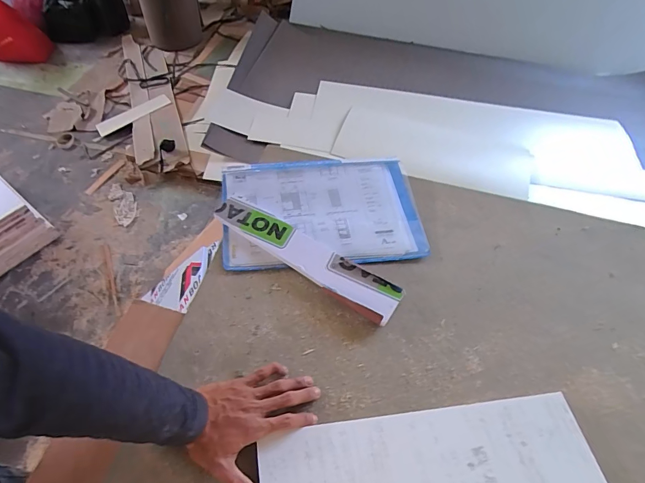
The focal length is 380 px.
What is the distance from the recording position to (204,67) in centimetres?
210.9

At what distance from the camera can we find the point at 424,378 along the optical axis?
0.561 metres

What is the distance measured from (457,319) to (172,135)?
5.517 feet

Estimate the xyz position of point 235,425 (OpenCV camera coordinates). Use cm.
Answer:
(-10.8, 22.6, 45.6)

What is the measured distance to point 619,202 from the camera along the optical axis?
1859 mm

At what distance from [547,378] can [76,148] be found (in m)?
2.110

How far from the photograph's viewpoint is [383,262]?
66.0 cm

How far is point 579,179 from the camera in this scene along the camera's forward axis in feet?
6.267

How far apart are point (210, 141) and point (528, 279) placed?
1.477 m

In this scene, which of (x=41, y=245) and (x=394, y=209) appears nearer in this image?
(x=394, y=209)

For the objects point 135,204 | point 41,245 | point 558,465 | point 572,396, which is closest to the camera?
point 558,465

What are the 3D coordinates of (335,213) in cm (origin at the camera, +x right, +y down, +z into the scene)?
(2.2, -5.2, 69.9)

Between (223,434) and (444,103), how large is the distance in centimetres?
193.8

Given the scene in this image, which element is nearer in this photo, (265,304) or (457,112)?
(265,304)

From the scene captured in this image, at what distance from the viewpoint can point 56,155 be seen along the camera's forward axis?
5.734ft

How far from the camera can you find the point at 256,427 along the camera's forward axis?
458mm

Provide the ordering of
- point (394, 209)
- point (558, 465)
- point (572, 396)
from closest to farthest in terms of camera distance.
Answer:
point (558, 465), point (572, 396), point (394, 209)

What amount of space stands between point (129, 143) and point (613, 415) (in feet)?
6.598

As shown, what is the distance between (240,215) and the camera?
0.662m

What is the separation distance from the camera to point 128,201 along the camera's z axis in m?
1.632

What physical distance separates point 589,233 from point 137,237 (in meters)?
1.515

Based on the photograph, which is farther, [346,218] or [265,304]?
[346,218]

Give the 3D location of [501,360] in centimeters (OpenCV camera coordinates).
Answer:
(26.0, 17.5, 58.7)
